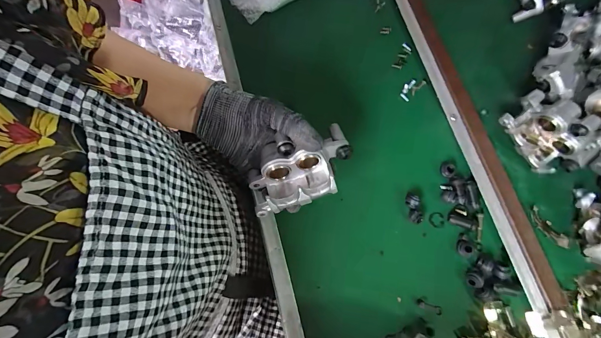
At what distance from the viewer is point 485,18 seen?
1.393ft

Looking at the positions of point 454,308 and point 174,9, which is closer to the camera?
point 454,308

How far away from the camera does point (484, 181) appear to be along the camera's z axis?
0.358 meters

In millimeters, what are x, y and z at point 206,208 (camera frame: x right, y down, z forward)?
(-99, 42, 306)

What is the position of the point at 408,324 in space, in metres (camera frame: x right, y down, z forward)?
(0.119, 0.172, 0.318)

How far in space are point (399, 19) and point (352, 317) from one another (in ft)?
1.327

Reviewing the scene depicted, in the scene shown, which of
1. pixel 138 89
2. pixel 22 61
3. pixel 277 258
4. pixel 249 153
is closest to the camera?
pixel 22 61

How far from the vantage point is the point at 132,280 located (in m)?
0.194

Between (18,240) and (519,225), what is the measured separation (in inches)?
17.78

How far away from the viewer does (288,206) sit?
295mm

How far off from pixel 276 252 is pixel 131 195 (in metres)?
0.183

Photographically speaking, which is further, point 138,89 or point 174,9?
point 174,9

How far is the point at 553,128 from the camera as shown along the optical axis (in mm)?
332

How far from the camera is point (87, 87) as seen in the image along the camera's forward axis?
0.196 m

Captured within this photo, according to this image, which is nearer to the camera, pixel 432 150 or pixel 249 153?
pixel 249 153

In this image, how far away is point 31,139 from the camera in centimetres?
16.5

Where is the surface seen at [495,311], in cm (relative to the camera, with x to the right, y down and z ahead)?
(21.6, 15.8, 32.0)

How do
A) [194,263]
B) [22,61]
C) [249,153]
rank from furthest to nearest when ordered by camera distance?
1. [249,153]
2. [194,263]
3. [22,61]

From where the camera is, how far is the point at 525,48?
41.9 cm

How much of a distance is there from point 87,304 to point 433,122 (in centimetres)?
39.4

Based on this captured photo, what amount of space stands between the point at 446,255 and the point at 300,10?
0.390 metres

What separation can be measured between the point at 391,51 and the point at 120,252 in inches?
15.66

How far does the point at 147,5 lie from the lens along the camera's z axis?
3.098ft
